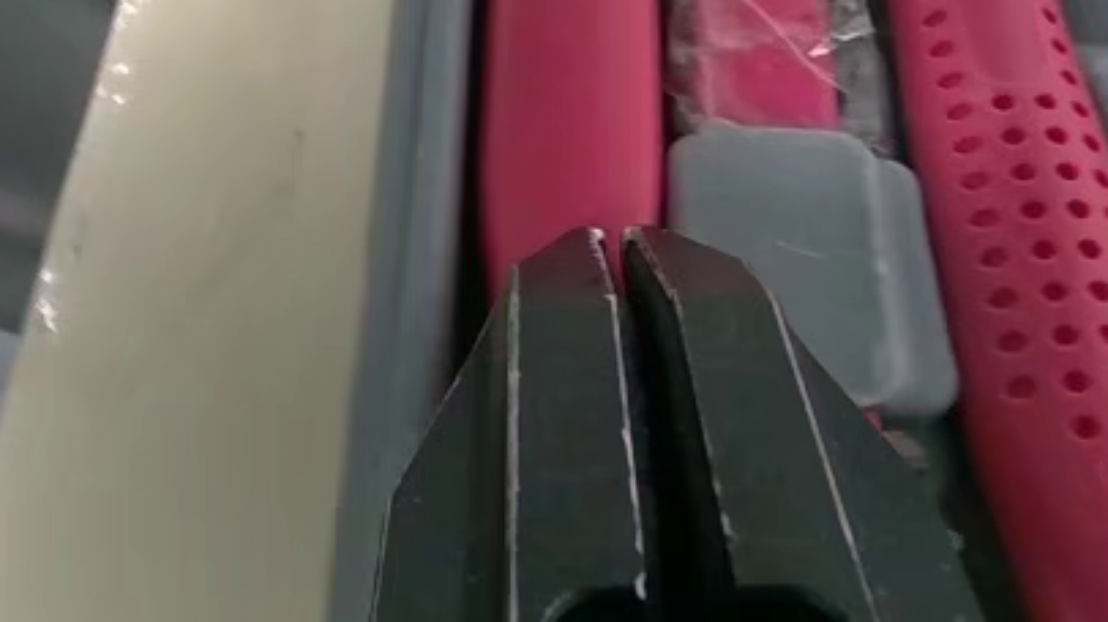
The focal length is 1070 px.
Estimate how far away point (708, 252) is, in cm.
9.3
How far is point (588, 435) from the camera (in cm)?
6.3
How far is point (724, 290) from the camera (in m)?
0.084
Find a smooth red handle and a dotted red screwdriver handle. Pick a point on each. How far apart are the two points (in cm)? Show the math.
Smooth red handle: pixel (566, 12), depth ≈ 12.1 cm
Dotted red screwdriver handle: pixel (1019, 203), depth ≈ 10.8 cm
Difference across the image ≈ 5.0 cm
Depth difference = 12.1 - 10.8 = 1.3 cm
Total distance = √(difference across the image² + depth difference²) = √(5.0² + 1.3²) = 5.2 cm
